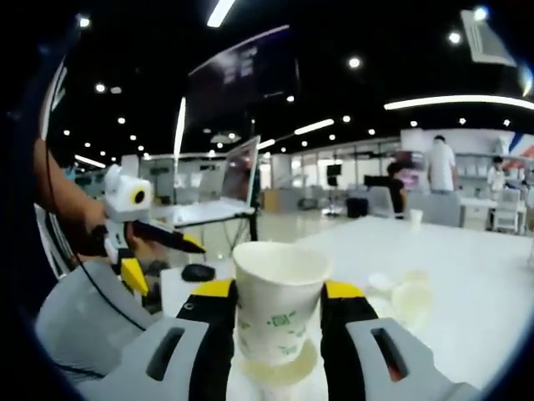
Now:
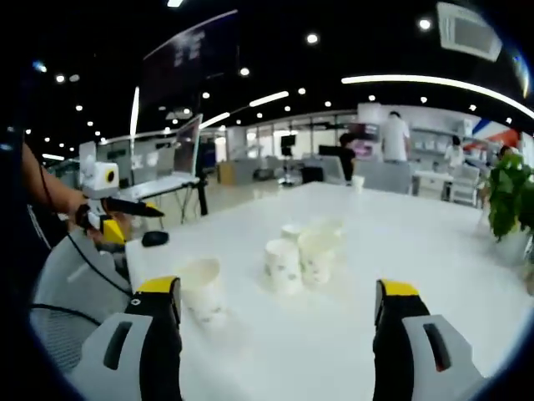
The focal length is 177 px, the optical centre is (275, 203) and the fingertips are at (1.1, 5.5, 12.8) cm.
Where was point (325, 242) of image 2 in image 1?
[418, 299]
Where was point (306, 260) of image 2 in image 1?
[400, 320]
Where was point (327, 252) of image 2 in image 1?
[420, 311]
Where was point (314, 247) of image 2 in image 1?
[408, 305]
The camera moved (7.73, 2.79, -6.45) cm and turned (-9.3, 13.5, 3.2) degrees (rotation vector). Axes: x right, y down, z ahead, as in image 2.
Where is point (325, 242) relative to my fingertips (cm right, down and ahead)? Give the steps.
Same point in image 1: (418, 299)
Lens distortion: too large to triangulate
Estimated depth: about 28.6 cm
Right of the camera: about 8.5 cm
Down from the camera: about 6.6 cm
From the fingertips = (right, down, depth) - fingertips = (8.5, 6.6, 28.6) - (1.1, 5.5, 12.8) = (7.4, 1.1, 15.8) cm
If I closed now, would that point be between the fingertips? no
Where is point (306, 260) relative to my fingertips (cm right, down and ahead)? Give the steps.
Same point in image 1: (400, 320)
Lens distortion: too large to triangulate
Estimated depth: about 27.5 cm
Right of the camera: about 5.1 cm
Down from the camera: about 9.3 cm
From the fingertips = (right, down, depth) - fingertips = (5.1, 9.3, 27.5) - (1.1, 5.5, 12.8) = (4.0, 3.8, 14.7) cm
If I closed now, would that point be between the fingertips? no
